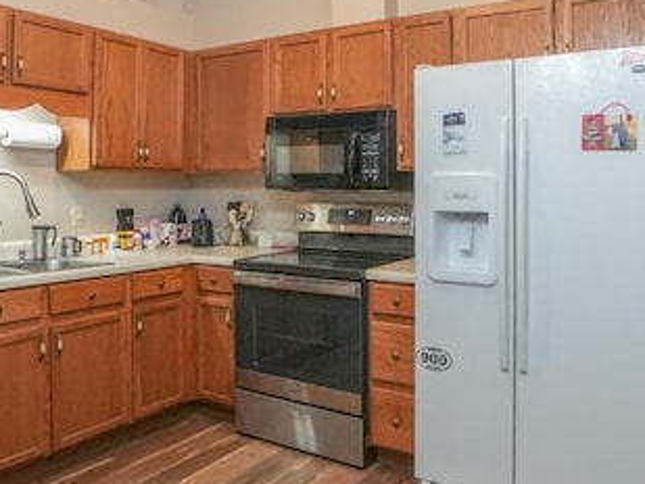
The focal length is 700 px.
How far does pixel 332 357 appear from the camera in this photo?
126 inches

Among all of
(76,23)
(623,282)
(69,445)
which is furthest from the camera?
(76,23)

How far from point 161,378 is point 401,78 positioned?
6.35 ft

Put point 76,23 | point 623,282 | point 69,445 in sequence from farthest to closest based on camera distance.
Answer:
point 76,23 > point 69,445 > point 623,282

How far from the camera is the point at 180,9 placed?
4.51 meters

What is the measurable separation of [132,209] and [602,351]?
2.81 metres

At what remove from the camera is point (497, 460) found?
8.37 feet

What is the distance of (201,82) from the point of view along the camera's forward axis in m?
4.21

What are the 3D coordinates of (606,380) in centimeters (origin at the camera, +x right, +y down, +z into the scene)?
(96, 47, 236)

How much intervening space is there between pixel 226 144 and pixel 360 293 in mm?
1447

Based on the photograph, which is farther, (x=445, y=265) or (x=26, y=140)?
(x=26, y=140)

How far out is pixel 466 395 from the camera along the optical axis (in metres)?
2.64

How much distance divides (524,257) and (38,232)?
7.84ft

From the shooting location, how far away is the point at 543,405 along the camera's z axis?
8.10 ft

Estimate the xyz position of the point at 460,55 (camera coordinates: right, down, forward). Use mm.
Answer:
(636, -859, 3355)

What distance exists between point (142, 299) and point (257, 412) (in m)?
0.81

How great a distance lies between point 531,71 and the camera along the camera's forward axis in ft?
8.21

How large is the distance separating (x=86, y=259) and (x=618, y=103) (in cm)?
258

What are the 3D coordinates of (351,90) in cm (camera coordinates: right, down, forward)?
(14, -77, 366)

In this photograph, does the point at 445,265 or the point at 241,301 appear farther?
the point at 241,301

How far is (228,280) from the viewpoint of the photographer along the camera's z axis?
362 cm

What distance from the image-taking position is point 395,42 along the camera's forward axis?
353 cm

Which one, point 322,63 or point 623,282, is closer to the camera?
point 623,282
